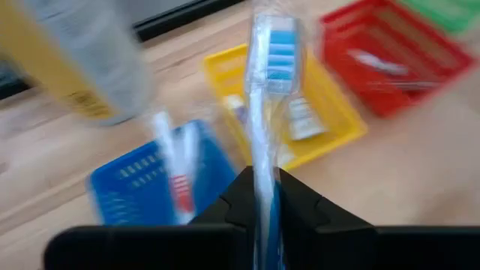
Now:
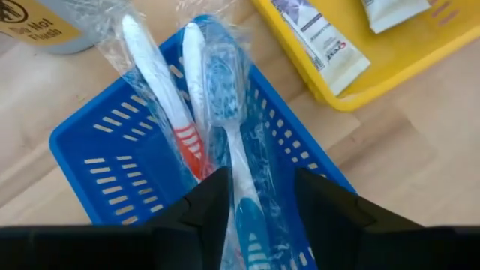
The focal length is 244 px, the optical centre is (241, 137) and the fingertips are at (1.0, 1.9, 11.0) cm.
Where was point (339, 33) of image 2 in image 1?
[278, 137]
